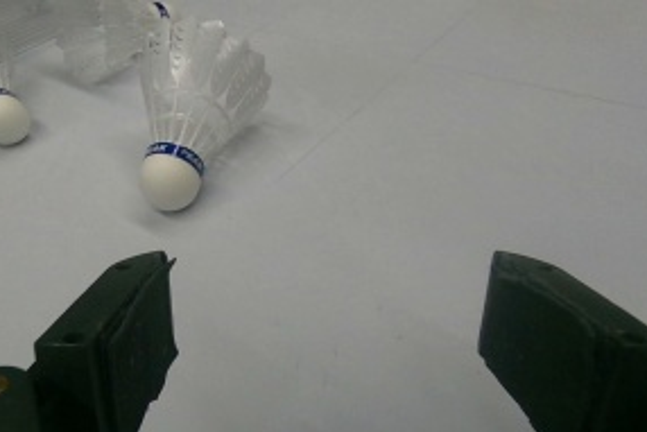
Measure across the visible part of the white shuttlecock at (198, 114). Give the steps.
True size ≈ 4.8 cm
Endpoints: (148, 114), (254, 114)
Size in pixels = 254 - 148 = 106 px
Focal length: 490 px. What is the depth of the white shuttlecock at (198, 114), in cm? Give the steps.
Distance from the camera = focal length * true size / size in pixels = 490 * 4.8 / 106 = 22.2 cm
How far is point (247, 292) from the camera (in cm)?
17.6
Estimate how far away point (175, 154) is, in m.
0.196
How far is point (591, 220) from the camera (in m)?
0.183
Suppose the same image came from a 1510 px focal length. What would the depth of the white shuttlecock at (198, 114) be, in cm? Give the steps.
Distance from the camera = focal length * true size / size in pixels = 1510 * 4.8 / 106 = 68.4 cm
